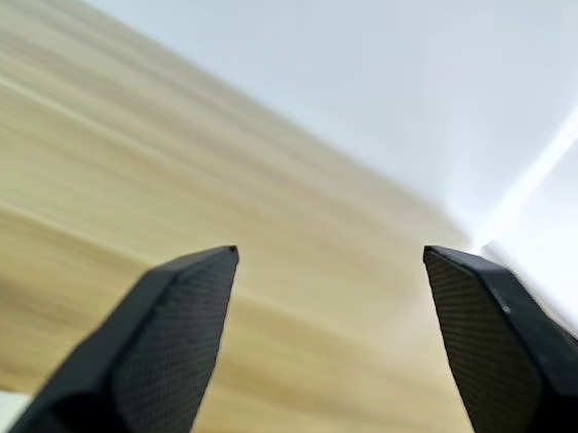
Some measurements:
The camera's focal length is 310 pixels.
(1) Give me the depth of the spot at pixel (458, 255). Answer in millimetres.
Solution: 82 millimetres
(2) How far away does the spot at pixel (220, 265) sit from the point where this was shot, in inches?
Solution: 3.4 inches
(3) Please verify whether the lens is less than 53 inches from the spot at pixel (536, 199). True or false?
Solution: True
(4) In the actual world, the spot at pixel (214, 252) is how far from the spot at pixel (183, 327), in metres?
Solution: 0.024 metres
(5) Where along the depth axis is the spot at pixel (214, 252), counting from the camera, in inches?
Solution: 3.4 inches
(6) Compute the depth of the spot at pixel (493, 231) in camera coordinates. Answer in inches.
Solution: 27.6 inches
